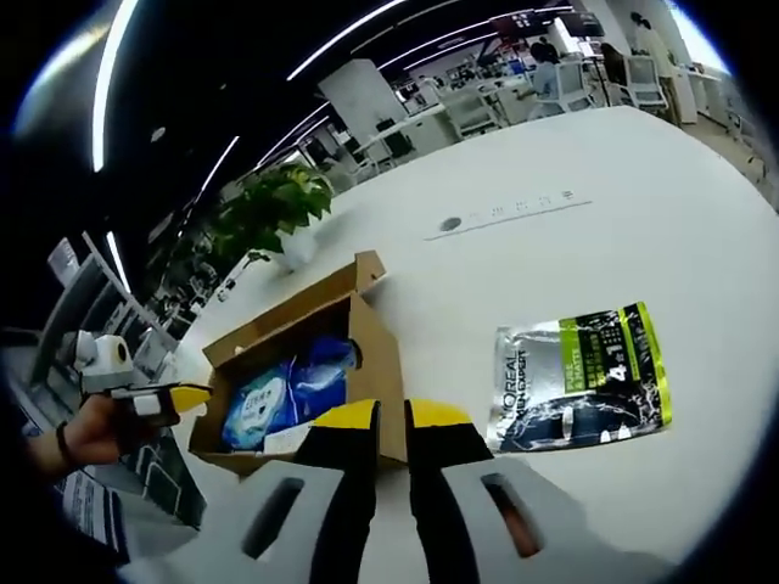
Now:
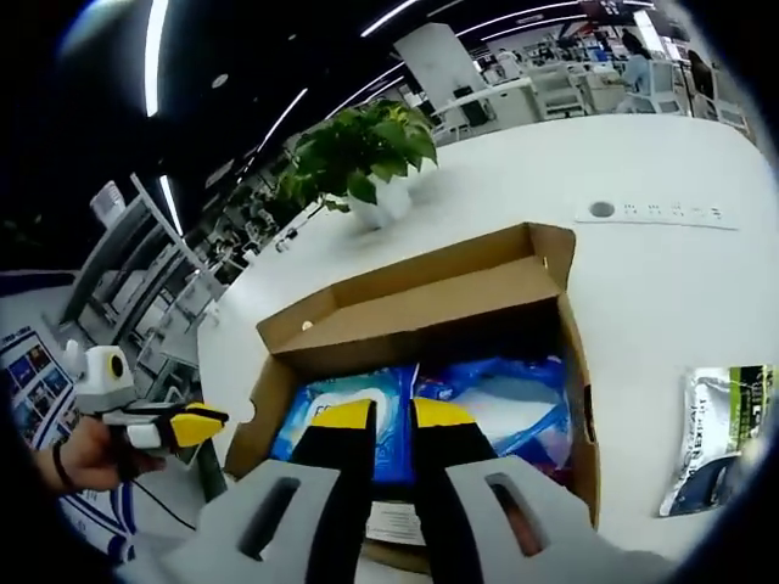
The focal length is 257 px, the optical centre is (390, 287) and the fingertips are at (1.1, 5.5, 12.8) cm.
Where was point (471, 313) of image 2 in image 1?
[307, 315]
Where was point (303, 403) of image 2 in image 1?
[240, 401]
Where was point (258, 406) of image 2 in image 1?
[209, 405]
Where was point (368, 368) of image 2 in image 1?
[269, 365]
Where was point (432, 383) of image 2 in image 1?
[301, 365]
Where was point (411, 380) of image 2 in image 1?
[290, 366]
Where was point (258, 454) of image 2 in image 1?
[213, 440]
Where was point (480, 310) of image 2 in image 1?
[311, 312]
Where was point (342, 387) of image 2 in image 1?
[260, 383]
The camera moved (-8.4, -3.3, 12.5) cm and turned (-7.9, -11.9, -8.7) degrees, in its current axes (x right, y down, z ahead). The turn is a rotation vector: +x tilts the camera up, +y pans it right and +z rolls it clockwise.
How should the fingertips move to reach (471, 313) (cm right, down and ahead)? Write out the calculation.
In image 1: (307, 315)
Lens distortion: small
Without the rotation = (307, 315) rotated by (7.9, 11.9, 8.7) degrees = (363, 271)
Disparity in x = 363 - 471 = -108 px
Pixels from centre = 363 - 390 = -27 px
Depth = (focal length * move right - pixels from centre * move ahead) / disparity = (257 * (-8.4) - (-27) * 12.5) / (-108) = (-2158.8 - (-337.5)) / (-108) = -1821.3 / (-108) = 16.9 cm
Right of the camera: about 5.5 cm
Down from the camera: about 1.8 cm
Offset = (right, down, depth) - fingertips = (5.5, 1.8, 16.9) - (1.1, 5.5, 12.8) = (4.4, -3.7, 4.1) cm
Would the fingertips close on that exact spot? no
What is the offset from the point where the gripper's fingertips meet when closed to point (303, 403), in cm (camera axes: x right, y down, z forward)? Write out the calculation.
In image 1: (240, 401)
Lens distortion: too large to triangulate
Depth by eye: about 25.7 cm
Right of the camera: about -9.8 cm
Down from the camera: about 13.1 cm
Offset = (right, down, depth) - fingertips = (-9.8, 13.1, 25.7) - (1.1, 5.5, 12.8) = (-10.9, 7.6, 12.9) cm
Would the fingertips close on that exact spot? no
